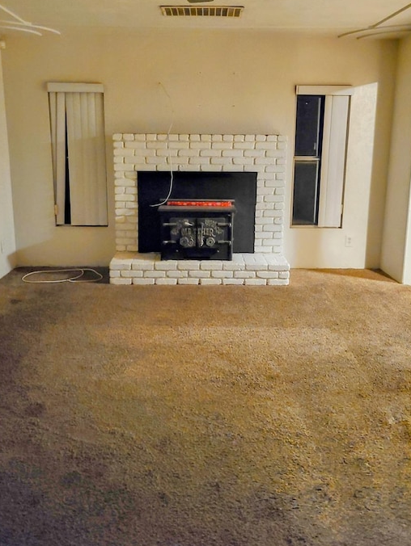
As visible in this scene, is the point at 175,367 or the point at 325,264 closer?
the point at 175,367

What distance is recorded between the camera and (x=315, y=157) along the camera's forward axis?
191 inches

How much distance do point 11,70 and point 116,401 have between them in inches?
142

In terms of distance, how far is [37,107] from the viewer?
15.2 ft

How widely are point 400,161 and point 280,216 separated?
4.09ft

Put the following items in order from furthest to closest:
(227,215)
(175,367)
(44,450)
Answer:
1. (227,215)
2. (175,367)
3. (44,450)

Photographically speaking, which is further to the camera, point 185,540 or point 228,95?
point 228,95

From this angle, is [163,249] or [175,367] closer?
[175,367]

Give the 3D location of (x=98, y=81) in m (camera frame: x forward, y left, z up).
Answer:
(4.61, 1.04, 1.87)

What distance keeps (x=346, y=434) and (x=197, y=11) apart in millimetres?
3245

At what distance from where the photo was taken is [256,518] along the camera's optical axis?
181 centimetres

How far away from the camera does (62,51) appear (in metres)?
4.53

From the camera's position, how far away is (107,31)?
14.3ft

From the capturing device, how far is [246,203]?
15.5ft

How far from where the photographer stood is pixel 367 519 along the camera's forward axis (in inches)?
71.5

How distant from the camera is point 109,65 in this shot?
4.58m

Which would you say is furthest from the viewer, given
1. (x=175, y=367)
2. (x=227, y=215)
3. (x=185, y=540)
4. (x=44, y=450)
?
(x=227, y=215)

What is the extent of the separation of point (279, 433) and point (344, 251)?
10.4ft

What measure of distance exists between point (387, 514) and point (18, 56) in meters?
4.72

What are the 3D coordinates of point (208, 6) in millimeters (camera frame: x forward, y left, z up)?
(3592, -22, 2039)

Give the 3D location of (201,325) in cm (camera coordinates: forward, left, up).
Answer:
(358, 3, -38)

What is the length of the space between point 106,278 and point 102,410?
7.71 feet

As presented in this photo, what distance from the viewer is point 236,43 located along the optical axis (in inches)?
179
